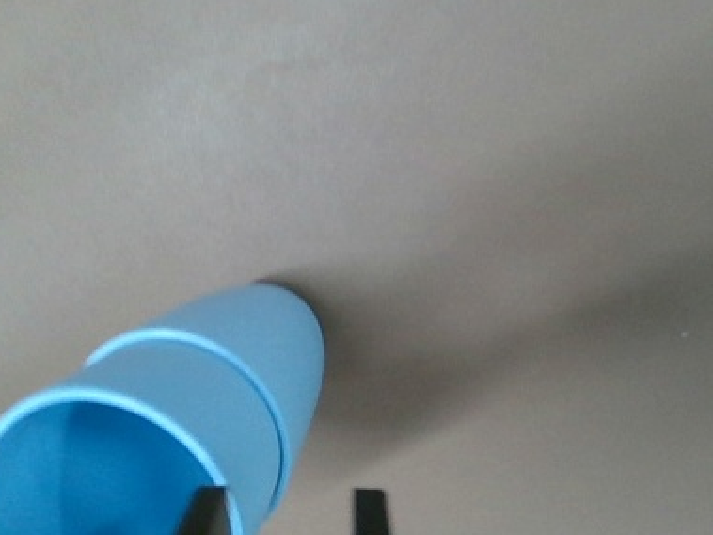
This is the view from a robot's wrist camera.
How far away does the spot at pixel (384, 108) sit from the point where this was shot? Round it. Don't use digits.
thirty-one centimetres
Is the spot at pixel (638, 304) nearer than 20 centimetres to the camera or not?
no
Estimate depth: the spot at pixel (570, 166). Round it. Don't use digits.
thirty-one centimetres
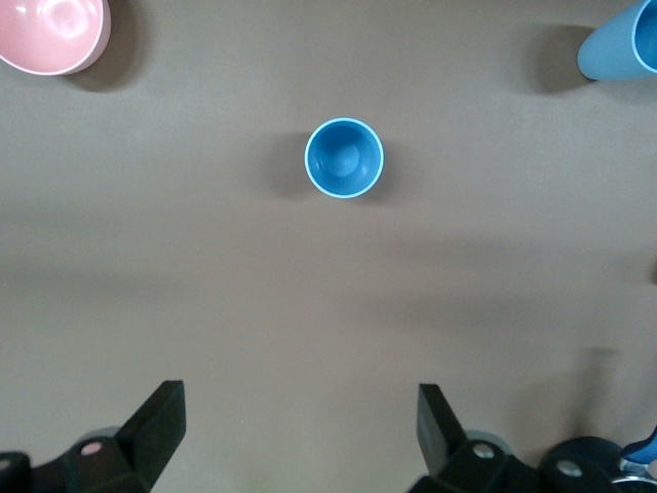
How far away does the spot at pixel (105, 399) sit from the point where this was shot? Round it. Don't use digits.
fifty-seven centimetres
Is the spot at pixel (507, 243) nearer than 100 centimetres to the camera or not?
yes
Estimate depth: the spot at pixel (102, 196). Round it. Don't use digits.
fifty centimetres
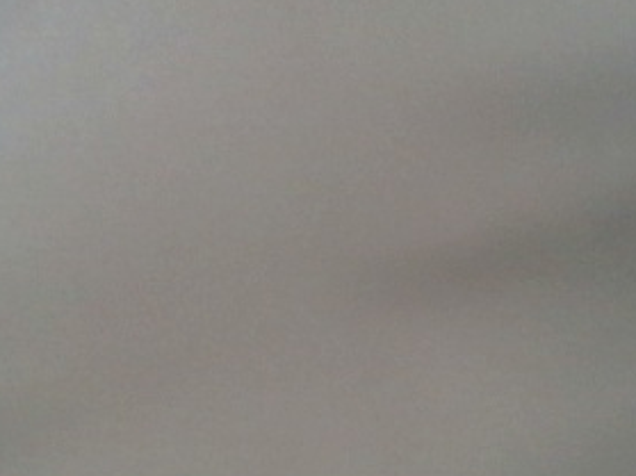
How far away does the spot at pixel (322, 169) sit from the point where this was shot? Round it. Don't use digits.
fifty-one centimetres
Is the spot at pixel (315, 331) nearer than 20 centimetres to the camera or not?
no
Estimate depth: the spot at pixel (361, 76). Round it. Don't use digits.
fifty centimetres
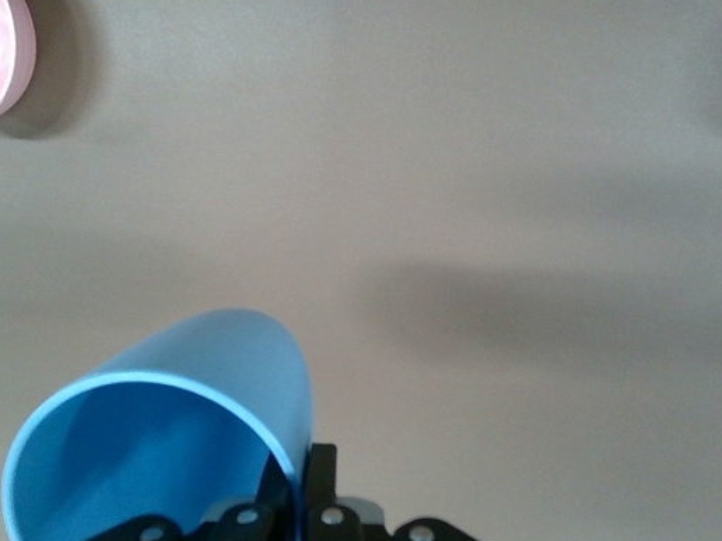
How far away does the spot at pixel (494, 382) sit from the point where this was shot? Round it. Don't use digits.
forty-five centimetres
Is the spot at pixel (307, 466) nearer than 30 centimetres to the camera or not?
yes
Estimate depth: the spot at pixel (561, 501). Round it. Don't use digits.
forty-eight centimetres
